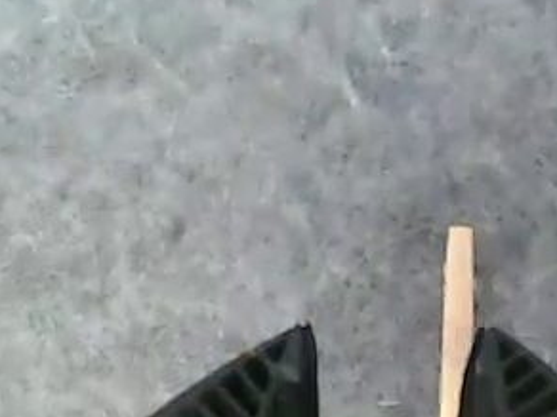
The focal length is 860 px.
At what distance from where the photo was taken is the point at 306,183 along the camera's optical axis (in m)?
0.177

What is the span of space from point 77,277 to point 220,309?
0.113ft

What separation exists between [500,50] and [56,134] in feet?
0.327

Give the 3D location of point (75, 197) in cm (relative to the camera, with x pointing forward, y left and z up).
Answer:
(19.6, 4.4, 0.2)

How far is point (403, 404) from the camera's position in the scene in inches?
6.49

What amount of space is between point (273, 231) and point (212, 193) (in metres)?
0.016

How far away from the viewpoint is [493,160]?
16.4cm

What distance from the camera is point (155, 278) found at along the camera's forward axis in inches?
7.32

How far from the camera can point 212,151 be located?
185 millimetres

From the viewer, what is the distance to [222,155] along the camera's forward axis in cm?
18.4

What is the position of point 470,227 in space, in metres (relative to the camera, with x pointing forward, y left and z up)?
(0.165, -0.037, -0.004)

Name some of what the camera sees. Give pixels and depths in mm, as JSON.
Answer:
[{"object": "lone chopstick", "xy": [458, 318], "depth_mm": 163}]

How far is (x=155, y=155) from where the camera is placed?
0.623 feet

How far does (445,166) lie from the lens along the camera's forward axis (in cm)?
16.7

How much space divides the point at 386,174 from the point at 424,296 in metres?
0.025
